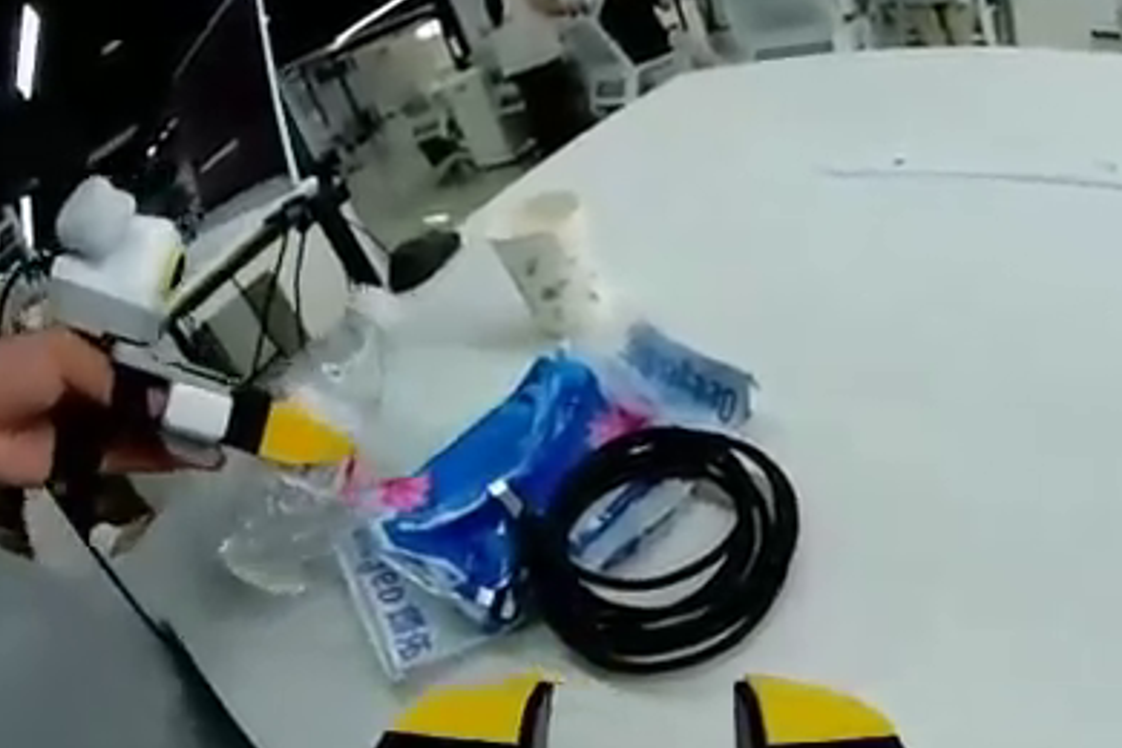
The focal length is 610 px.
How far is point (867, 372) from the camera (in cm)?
29.0
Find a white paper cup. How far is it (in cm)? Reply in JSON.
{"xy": [542, 240], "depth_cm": 36.0}
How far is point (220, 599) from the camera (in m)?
0.311
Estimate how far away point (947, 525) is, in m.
0.209
